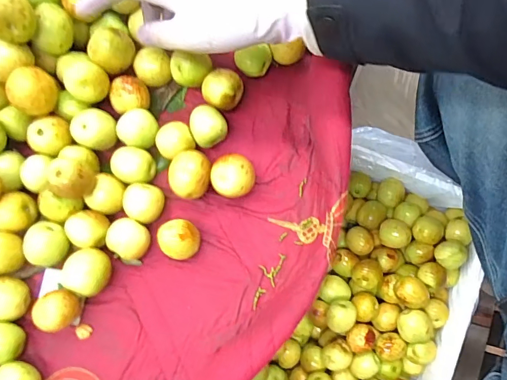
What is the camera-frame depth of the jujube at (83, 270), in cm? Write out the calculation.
Edge pixels: (60, 273), (111, 273)
True span across the view ≈ 4.6 cm
Span in pixels = 111 - 60 = 51 px
Focal length ≈ 400 px
Distance = focal length · true span / span in pixels = 400 · 4.6 / 51 = 36.1 cm
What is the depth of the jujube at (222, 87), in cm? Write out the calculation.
Edge pixels: (223, 68), (223, 111)
True span across the view ≈ 4.2 cm
Span in pixels = 111 - 68 = 43 px
Distance = focal length · true span / span in pixels = 400 · 4.2 / 43 = 39.1 cm
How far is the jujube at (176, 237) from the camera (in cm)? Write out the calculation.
Edge pixels: (156, 240), (201, 240)
True span across the view ≈ 4.1 cm
Span in pixels = 201 - 156 = 45 px
Distance = focal length · true span / span in pixels = 400 · 4.1 / 45 = 36.4 cm
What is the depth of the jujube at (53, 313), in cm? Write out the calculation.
Edge pixels: (31, 311), (81, 311)
True span across the view ≈ 4.3 cm
Span in pixels = 81 - 31 = 50 px
Distance = focal length · true span / span in pixels = 400 · 4.3 / 50 = 34.4 cm
